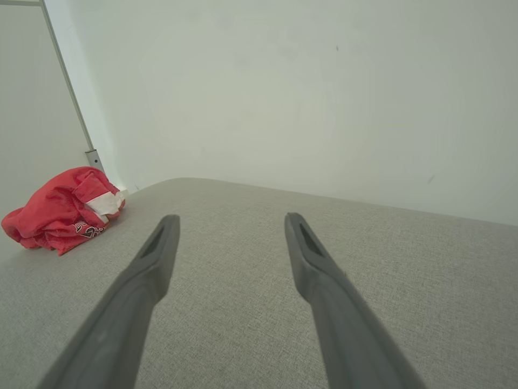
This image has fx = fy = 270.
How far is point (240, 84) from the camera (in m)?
0.646
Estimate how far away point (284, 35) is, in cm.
53.9
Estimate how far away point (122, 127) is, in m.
1.037
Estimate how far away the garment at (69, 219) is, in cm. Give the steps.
True span: about 10.3 cm
Opposite edges: (42, 186), (86, 240)
Span in pixels = sqrt((86 - 42)^2 + (240 - 186)^2) = 70 px
Depth = focal length * true span / span in pixels = 270 * 10.3 / 70 = 39.7 cm
